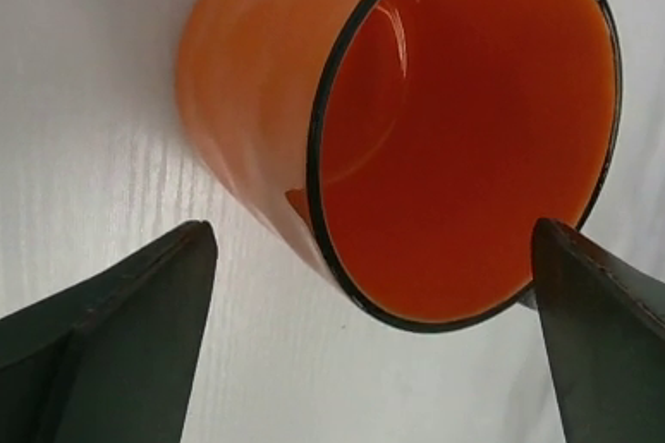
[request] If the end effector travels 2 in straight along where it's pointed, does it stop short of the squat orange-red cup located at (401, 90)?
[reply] Yes.
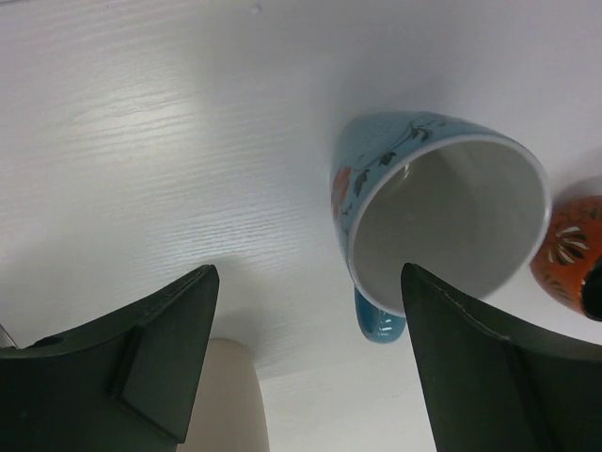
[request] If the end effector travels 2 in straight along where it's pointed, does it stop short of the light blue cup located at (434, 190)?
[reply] Yes.
